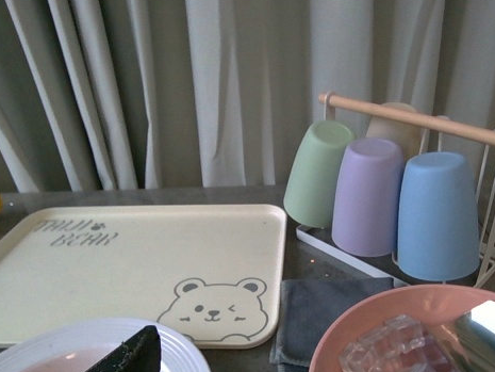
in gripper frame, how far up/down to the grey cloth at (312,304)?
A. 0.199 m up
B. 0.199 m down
B. 0.199 m down
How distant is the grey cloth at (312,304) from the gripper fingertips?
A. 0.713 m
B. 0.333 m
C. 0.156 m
B. 0.333 m
